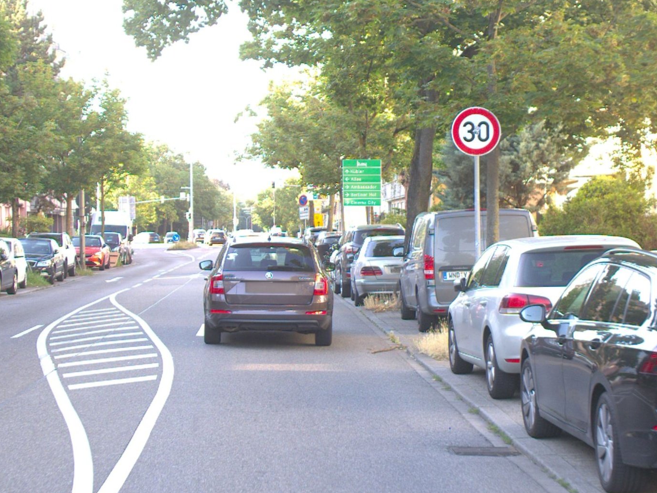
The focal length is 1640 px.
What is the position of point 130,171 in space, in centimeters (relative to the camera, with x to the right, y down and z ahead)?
(-899, -336, 7438)

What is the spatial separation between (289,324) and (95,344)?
104 inches

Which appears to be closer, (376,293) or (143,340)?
(143,340)

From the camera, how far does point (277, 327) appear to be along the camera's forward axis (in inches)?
824

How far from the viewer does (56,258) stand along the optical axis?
5174 centimetres

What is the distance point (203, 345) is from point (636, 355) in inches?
496

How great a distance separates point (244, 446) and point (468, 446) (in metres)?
1.76

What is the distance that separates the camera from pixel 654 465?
31.1 ft

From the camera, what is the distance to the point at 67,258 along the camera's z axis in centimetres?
5211

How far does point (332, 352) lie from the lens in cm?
2111

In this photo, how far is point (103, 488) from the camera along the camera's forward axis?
9729 mm

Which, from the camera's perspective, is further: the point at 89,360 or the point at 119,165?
the point at 119,165

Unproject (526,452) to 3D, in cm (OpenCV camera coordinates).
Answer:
(148, 153, 1230)

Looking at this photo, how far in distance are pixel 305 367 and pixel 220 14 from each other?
1357cm

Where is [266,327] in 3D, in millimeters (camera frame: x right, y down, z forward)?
(-793, 1019, 20924)

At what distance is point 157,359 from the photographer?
19203 millimetres

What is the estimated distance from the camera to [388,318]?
1139 inches

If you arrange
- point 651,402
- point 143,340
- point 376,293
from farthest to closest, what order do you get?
point 376,293, point 143,340, point 651,402

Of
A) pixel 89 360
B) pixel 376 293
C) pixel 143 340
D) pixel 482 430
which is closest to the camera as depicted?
pixel 482 430

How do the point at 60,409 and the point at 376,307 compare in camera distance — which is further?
the point at 376,307

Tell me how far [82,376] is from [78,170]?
45.2 m

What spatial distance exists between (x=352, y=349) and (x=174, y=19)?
972 cm

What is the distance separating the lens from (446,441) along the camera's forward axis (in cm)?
1266
